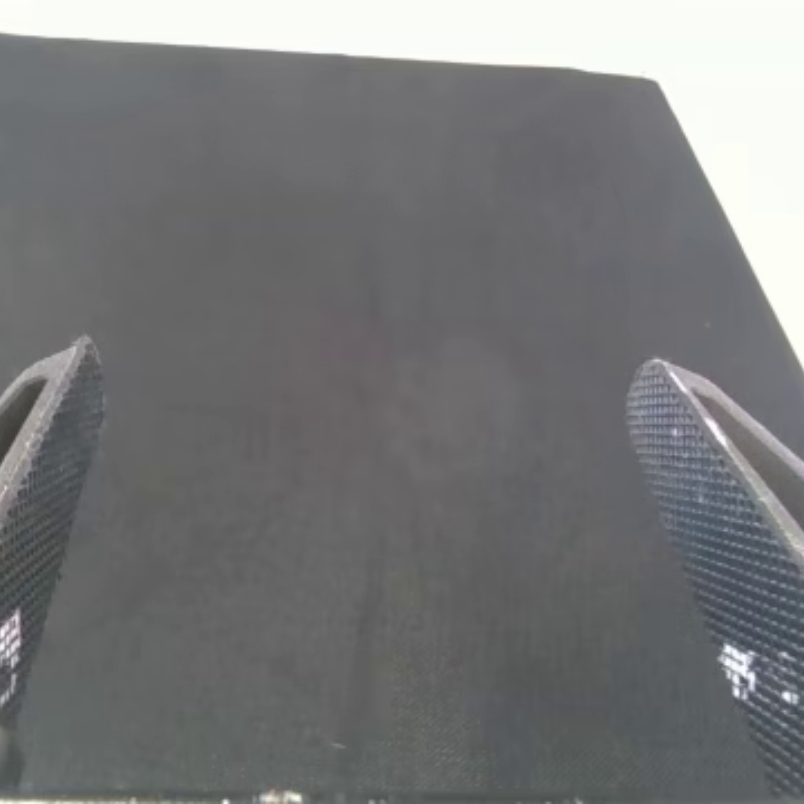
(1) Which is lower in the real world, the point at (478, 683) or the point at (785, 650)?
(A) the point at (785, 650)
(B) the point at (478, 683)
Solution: B
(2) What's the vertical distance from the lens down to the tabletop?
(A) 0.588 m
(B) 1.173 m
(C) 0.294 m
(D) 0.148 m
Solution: C
